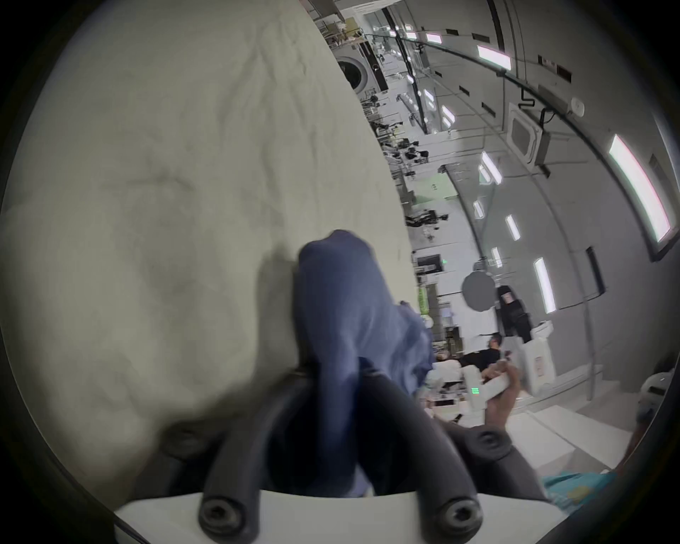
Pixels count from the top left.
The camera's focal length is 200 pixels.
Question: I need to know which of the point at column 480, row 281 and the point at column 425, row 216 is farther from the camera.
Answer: the point at column 425, row 216

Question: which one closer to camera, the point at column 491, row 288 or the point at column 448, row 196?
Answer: the point at column 491, row 288

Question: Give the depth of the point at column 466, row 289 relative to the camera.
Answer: ~351 centimeters

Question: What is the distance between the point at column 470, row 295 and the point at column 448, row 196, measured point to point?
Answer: ~298 centimeters

